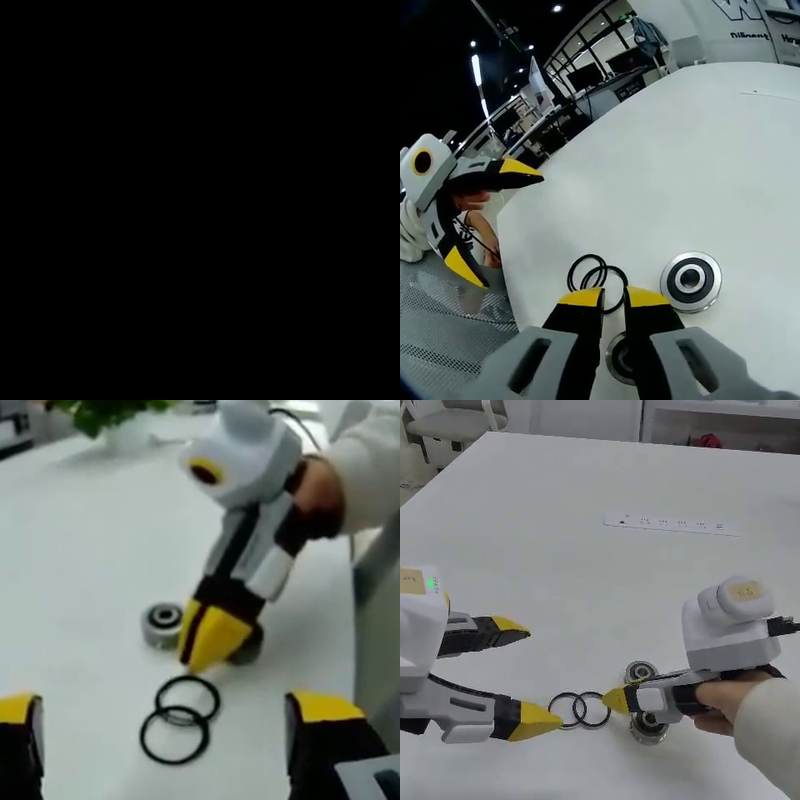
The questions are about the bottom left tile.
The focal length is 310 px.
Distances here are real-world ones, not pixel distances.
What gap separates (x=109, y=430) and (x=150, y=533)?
0.562 meters

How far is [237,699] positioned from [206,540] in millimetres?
237

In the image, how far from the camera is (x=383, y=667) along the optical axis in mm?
270

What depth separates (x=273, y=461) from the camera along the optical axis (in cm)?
18.1

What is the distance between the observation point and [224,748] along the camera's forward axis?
0.188m

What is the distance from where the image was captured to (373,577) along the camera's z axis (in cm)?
33.4

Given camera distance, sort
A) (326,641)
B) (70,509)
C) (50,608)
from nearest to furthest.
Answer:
(326,641) → (50,608) → (70,509)

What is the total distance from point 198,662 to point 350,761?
0.476 feet

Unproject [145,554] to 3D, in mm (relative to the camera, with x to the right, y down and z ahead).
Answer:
(-67, -56, 372)

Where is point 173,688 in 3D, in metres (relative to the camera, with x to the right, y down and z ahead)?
(-0.019, 0.067, 0.225)

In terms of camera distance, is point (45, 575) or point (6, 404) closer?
point (45, 575)

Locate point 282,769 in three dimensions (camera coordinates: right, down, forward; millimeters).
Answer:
(55, 110, 174)

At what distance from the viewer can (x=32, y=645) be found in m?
0.249

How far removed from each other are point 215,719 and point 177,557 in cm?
21.5

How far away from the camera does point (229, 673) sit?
238 millimetres

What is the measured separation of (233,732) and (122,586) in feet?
0.642

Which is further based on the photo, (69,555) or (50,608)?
(69,555)

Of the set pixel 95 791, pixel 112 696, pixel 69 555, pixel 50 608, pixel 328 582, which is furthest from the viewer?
pixel 69 555

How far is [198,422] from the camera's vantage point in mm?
1366

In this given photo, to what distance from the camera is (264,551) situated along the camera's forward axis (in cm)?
19.4

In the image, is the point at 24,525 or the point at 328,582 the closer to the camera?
the point at 328,582

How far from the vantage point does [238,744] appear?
0.622 feet

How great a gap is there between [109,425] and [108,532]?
0.511 meters
